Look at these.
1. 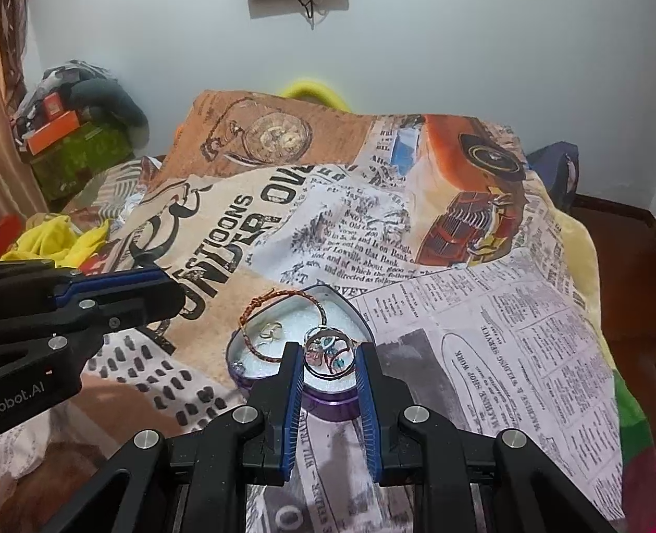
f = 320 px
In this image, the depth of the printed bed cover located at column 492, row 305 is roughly 24.8 cm.
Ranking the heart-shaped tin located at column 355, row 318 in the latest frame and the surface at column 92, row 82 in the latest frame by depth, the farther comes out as the surface at column 92, row 82 in the latest frame.
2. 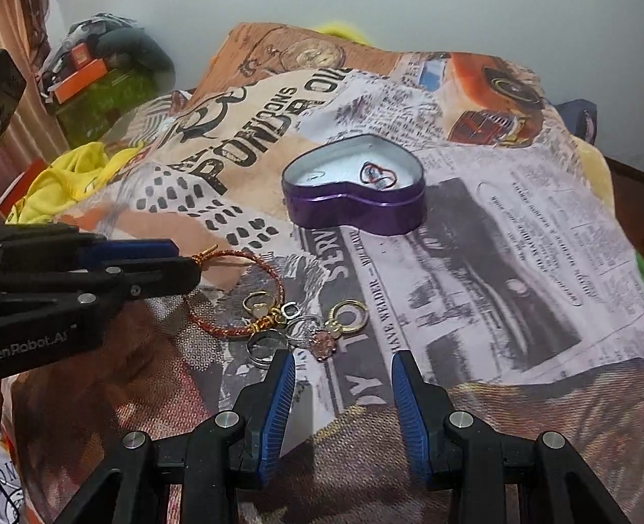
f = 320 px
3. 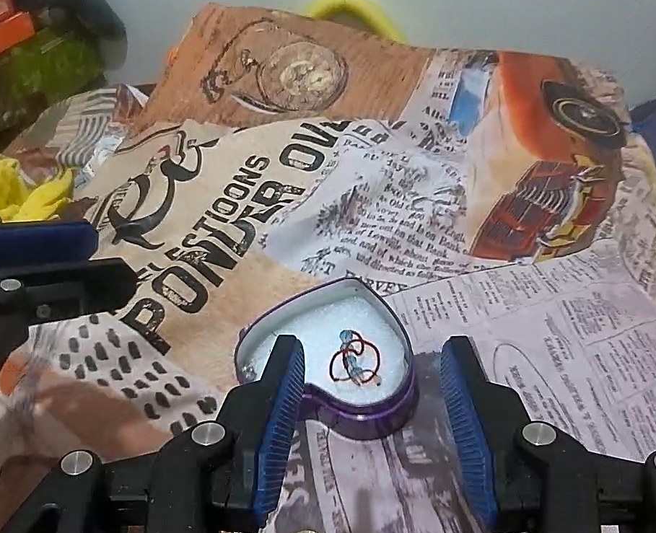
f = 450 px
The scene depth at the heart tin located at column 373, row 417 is 21.8 cm.
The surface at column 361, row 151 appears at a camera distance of 39.1 cm.
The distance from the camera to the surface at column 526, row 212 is 36.5 cm.
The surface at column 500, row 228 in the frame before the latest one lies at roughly 20.1 cm from the camera.
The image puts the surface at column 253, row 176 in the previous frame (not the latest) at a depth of 26.5 cm.
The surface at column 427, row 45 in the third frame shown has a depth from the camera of 128.7 cm.
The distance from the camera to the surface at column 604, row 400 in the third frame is 22.6 cm.
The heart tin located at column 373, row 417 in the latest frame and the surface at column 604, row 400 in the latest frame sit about 14.4 cm from each other.
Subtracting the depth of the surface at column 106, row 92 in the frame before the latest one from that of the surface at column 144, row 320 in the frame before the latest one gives -97.5 cm.
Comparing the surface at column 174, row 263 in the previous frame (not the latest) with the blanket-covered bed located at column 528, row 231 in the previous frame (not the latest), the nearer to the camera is the surface at column 174, row 263 in the previous frame (not the latest).
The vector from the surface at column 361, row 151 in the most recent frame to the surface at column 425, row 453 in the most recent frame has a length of 26.6 cm.
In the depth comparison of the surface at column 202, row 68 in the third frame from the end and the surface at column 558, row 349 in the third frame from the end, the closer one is the surface at column 558, row 349 in the third frame from the end.
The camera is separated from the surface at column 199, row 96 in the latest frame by 59.3 cm.
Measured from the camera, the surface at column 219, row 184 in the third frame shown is 39.1 cm away.
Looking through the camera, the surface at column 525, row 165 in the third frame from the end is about 54.3 cm away.
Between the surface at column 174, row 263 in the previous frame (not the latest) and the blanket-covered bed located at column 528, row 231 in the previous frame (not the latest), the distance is 22.9 cm.
